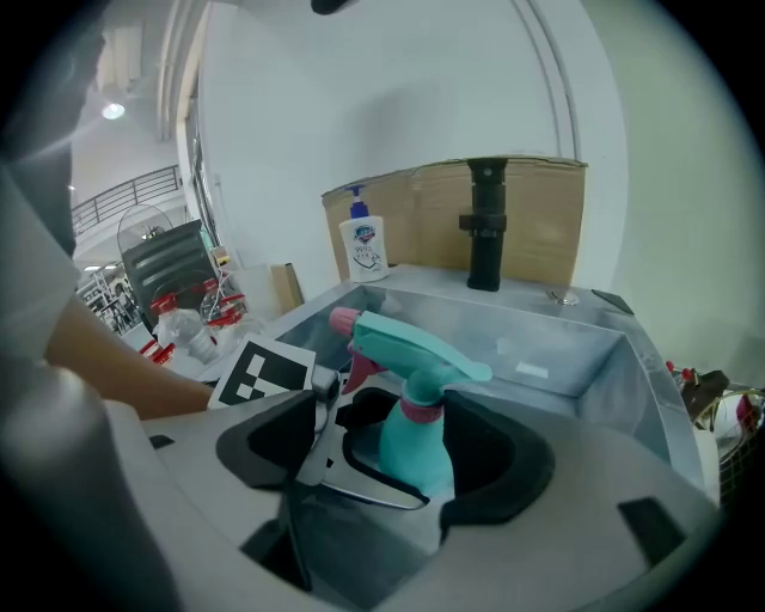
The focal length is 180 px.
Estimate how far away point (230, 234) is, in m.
1.263
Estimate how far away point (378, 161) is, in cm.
36.3
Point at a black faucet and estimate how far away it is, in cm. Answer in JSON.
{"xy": [483, 239], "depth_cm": 21.9}
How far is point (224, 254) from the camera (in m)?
1.543
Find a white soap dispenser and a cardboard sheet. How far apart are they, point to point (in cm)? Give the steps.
White soap dispenser: at (365, 246), depth ≈ 30.7 cm
Cardboard sheet: at (417, 221), depth ≈ 36.3 cm
Offset in the image plane ≈ 13.2 cm
Depth offset = 36.3 − 30.7 = 5.6 cm
Straight-line distance = √(offset in the image plane² + depth offset²) = √(13.2² + 5.6²) = 14.3 cm
